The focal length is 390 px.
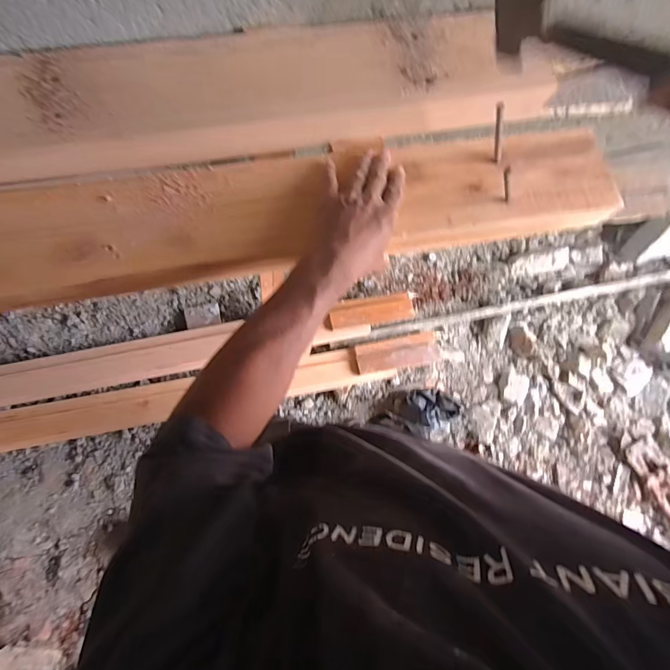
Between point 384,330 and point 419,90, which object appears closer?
point 419,90

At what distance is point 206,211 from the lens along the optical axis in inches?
16.03

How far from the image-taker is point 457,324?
4.618ft

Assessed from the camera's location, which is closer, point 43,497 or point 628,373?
point 43,497

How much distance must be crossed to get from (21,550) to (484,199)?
1.509 m

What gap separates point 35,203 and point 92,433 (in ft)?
3.406

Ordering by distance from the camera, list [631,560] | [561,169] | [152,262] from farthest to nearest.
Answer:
1. [561,169]
2. [152,262]
3. [631,560]

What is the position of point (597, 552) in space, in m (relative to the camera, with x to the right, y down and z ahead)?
(0.139, 0.118, 0.216)

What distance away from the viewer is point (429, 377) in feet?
4.388

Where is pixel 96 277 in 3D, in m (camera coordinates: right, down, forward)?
(-0.230, -0.053, 0.364)

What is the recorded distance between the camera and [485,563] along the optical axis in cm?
21.9

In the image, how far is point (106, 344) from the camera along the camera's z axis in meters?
1.138

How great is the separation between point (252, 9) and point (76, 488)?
4.210ft

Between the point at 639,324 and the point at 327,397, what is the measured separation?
3.721 ft

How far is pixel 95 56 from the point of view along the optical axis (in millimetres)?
401

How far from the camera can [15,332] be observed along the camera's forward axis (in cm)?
107.5

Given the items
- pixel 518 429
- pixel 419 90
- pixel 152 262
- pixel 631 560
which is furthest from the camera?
pixel 518 429

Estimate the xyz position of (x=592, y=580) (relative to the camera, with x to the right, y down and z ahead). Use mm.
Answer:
(127, 123, 199)

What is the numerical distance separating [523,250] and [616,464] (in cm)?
79.6

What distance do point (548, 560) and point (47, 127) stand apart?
51.9cm

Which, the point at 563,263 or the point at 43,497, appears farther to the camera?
the point at 563,263

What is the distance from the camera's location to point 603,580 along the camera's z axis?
198 mm

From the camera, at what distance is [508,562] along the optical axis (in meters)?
0.209
